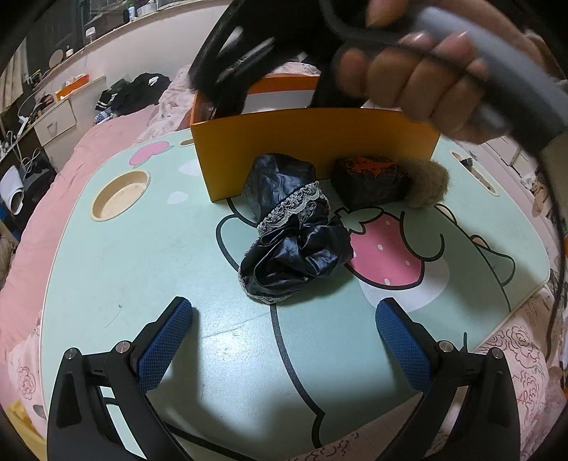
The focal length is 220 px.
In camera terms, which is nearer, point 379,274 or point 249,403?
point 249,403

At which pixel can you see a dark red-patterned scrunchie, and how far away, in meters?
(371,179), 0.148 meters

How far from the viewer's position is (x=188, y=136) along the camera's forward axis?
9.82 inches

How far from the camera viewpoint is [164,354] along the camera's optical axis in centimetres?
7.4

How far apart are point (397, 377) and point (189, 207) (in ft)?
0.62

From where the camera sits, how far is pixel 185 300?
0.346ft

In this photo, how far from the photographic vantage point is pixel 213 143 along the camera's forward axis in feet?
0.43

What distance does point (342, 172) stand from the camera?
0.16m

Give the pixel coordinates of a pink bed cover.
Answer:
(53, 212)

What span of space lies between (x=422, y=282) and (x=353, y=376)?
0.08 m

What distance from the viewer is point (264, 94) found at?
220 mm

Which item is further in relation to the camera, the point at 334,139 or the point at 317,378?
the point at 334,139

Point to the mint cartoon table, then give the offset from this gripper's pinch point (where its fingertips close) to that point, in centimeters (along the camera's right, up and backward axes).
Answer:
(141, 266), offset (-10.2, 1.4, -0.2)

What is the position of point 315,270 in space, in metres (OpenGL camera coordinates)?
(0.016, -0.016, -0.109)

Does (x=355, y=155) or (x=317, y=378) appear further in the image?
(x=355, y=155)

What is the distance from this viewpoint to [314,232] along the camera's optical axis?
109 millimetres

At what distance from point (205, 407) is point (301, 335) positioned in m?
0.07

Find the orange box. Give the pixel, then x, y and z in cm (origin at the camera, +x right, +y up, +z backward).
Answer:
(312, 149), at (2.2, 6.8, -15.7)

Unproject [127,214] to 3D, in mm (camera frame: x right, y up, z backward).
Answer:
(-146, 22, -164)

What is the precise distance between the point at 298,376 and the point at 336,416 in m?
0.03

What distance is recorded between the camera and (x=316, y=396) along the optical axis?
0.09 meters
